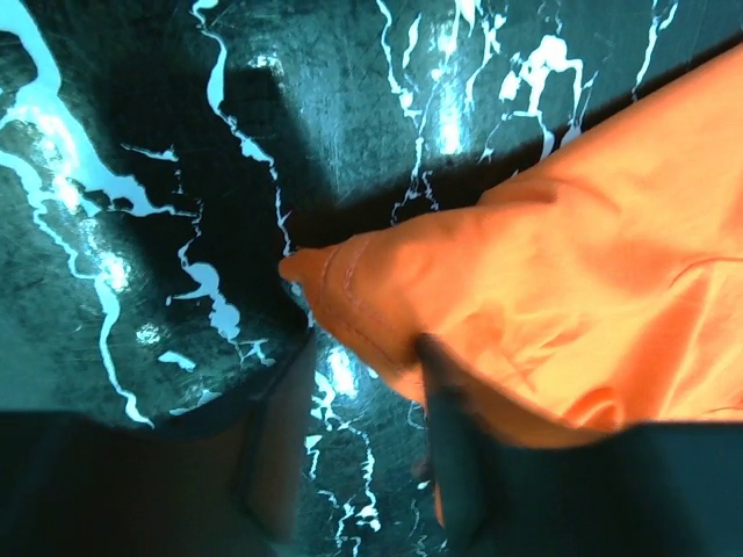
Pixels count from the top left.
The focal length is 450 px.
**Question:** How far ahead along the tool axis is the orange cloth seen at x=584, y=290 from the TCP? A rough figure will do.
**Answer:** 3 cm

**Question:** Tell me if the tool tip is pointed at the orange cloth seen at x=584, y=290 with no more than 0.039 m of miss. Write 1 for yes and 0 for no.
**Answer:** 0

